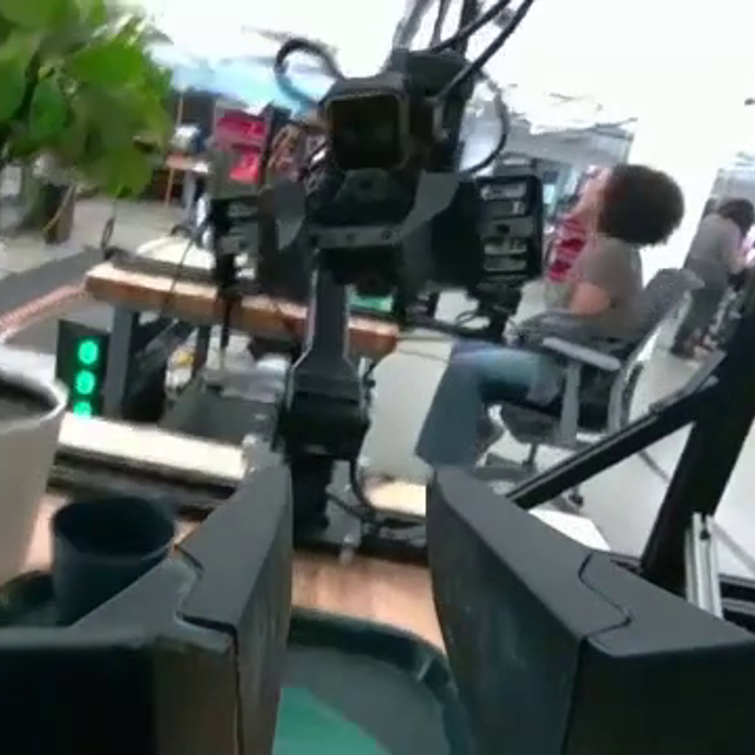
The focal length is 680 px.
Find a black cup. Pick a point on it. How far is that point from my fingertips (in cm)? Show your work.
Where the fingertips would meet: at (376, 502), depth ≈ 11.0 cm
Black cup: at (114, 531), depth ≈ 46.8 cm
Forward = object depth - fingertip depth = 46.8 - 11.0 = 35.8 cm
Right of the fingertips ≈ -14.7 cm
Down from the fingertips ≈ 8.3 cm
Straight-line distance = √(forward² + right² + down²) = √(35.8² + (-14.7)² + 8.3²) = 39.6 cm
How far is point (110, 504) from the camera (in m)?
0.468
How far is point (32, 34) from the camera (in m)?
0.394
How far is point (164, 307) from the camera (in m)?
1.664
